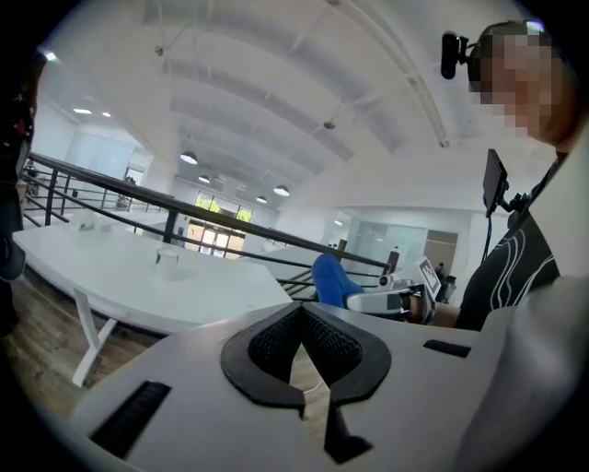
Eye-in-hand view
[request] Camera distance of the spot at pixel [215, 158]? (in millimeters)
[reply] 4893 millimeters.
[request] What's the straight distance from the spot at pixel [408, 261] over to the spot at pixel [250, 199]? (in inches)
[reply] 267.2 inches.
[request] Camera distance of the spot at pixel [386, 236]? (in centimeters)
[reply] 434.8 centimeters.
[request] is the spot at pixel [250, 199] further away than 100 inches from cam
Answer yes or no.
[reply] Yes.
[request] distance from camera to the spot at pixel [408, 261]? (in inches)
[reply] 142.9 inches.
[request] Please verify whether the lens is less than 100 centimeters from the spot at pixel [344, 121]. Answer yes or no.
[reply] No.
